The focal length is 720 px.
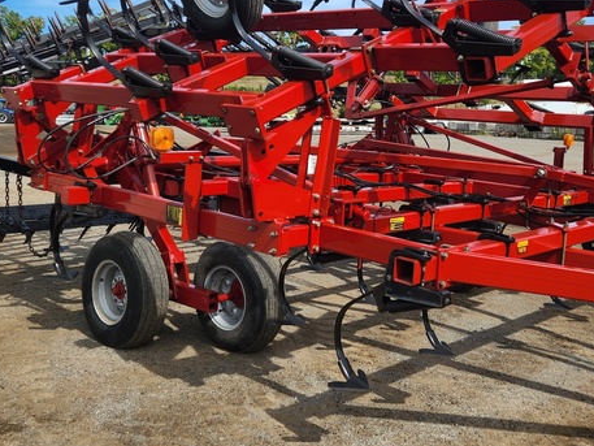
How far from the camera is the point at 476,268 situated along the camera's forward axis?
3613 mm

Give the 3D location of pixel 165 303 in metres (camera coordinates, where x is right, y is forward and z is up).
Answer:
(-0.91, 5.13, -0.55)

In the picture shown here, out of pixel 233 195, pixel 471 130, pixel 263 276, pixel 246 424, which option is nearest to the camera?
pixel 246 424

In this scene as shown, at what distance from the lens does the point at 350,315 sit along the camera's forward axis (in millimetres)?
6083

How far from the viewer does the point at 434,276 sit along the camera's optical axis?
3641 millimetres

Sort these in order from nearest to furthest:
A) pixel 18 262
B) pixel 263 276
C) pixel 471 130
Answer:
pixel 263 276 → pixel 18 262 → pixel 471 130

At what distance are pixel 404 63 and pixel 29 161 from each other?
3.55 meters

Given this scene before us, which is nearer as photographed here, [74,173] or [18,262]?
[74,173]

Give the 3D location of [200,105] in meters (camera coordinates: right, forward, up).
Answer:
(-0.60, 4.49, 0.74)

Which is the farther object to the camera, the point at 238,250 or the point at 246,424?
the point at 238,250

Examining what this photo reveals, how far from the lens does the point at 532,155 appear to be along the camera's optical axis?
73.3 ft

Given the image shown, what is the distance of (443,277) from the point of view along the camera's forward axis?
3.66 m

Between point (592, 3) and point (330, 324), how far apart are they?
3129mm

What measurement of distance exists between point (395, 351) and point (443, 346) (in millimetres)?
346

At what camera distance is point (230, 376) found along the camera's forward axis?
4767 mm

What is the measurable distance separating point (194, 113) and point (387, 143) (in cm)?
355

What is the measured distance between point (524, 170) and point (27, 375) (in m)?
4.09

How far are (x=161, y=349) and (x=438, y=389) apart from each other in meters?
2.01

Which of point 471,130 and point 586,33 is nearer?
point 586,33

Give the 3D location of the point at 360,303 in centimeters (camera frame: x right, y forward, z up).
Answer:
(57, 643, -71)

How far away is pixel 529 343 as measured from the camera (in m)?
5.36

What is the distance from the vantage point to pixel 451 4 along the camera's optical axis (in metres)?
5.51

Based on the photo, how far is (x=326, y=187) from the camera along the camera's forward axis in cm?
451
